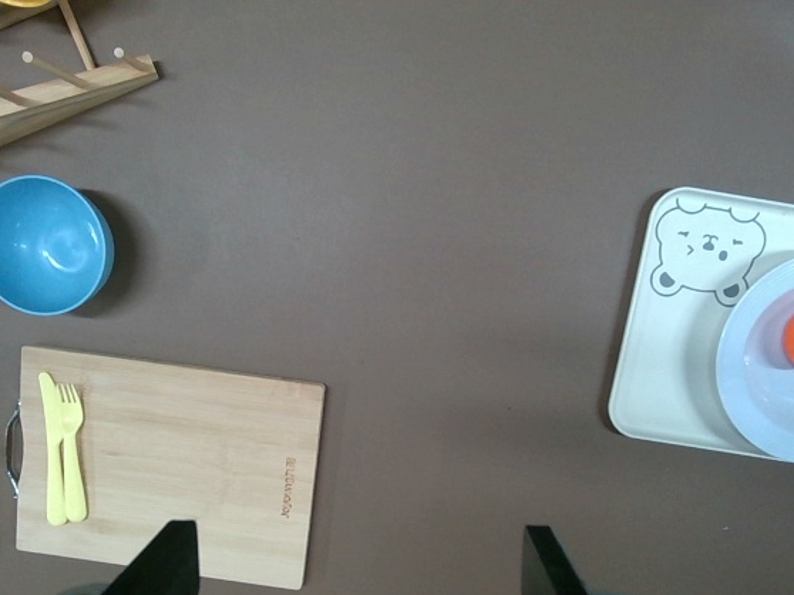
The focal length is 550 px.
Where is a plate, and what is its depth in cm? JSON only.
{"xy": [787, 409], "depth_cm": 59.3}
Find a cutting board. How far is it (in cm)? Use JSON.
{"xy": [209, 447], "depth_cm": 60.0}
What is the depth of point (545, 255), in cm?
57.9
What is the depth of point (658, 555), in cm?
62.1
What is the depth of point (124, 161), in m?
0.57
